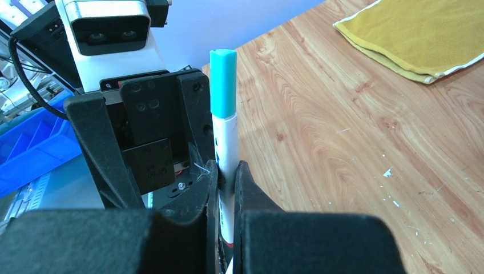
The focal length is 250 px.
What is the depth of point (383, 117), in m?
0.377
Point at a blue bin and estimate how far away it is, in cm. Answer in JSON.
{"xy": [39, 145], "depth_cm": 60.7}
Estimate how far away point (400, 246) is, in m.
0.277
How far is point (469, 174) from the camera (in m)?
0.290
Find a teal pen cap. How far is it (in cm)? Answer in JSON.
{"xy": [222, 56], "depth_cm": 10.1}
